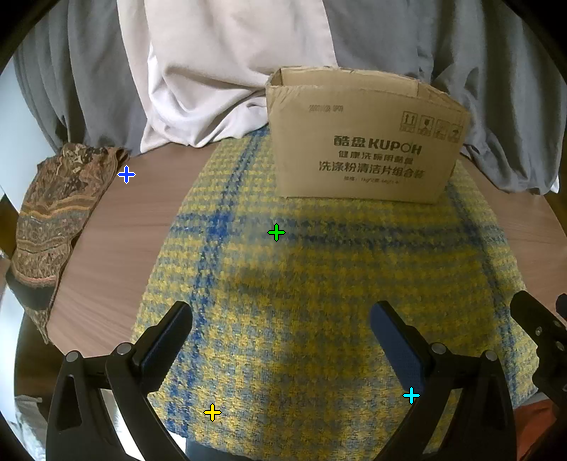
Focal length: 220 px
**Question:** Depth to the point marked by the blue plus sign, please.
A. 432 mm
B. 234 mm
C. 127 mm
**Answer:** A

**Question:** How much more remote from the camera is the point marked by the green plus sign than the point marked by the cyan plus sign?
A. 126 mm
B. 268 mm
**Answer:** A

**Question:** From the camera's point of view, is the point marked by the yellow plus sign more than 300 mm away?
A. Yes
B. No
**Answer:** B

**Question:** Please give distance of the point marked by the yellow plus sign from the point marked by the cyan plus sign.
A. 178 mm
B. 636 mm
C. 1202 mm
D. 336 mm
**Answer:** A

